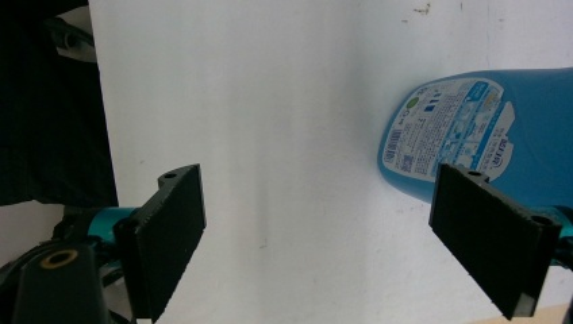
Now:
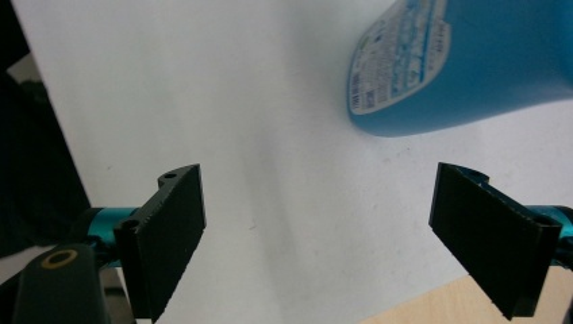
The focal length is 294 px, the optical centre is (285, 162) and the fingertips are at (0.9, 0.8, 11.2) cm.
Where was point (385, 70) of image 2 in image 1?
[431, 146]
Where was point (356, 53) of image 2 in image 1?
[401, 108]
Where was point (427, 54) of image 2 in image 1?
[481, 158]
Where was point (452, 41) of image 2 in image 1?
[510, 162]
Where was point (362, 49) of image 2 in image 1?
[409, 108]
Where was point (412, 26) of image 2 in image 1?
[471, 120]
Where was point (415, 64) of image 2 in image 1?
[465, 159]
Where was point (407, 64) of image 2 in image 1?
[457, 154]
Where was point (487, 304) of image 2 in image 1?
out of view
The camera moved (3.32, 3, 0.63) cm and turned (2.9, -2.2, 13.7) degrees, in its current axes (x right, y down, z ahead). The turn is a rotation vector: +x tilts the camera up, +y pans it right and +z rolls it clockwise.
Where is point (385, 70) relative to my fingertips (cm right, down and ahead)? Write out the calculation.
Match in image 1: (431, 146)
Lens distortion: small
With the camera's turn undone = (431, 146) rotated by (-2.9, 2.2, -13.7) degrees = (438, 125)
Shift in y = 125 - 70 = 55 px
Pixels from centre = 125 - 162 = -37 px
Depth = (focal length · move down - pixels from centre · move ahead) / shift = (294 · 3 - (-37) · 0.63) / 55 = (882 - (-23.31)) / 55 = 905.31 / 55 = 16.5 cm
Right of the camera = (x - centre x) · depth / focal length = (385 - 285) · 16.5 / 294 = 5.6 cm
Down from the camera = (y - centre y) · depth / focal length = (70 - 162) · 16.5 / 294 = -5.2 cm
Offset = (right, down, depth) - fingertips = (5.6, -5.2, 16.5) - (0.9, 0.8, 11.2) = (4.7, -6.0, 5.3) cm
If I closed now, would that point be between the fingertips? no
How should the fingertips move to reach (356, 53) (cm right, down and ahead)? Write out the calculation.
Match in image 1: (401, 108)
Lens distortion: small
With the camera's turn undone = (401, 108) rotated by (-2.9, 2.2, -13.7) degrees = (398, 95)
Shift in x = 398 - 356 = 42 px
Pixels from centre = 398 - 285 = 113 px
Depth = (focal length · move right - pixels from centre · move ahead) / shift = (294 · 3.32 - 113 · 0.63) / 42 = (976.08 - 71.19) / 42 = 904.89 / 42 = 21.5 cm
Right of the camera = (x - centre x) · depth / focal length = (356 - 285) · 21.5 / 294 = 5.2 cm
Down from the camera = (y - centre y) · depth / focal length = (53 - 162) · 21.5 / 294 = -8.0 cm
Offset = (right, down, depth) - fingertips = (5.2, -8.0, 21.5) - (0.9, 0.8, 11.2) = (4.3, -8.8, 10.3) cm
If I closed now, would that point be between the fingertips? no
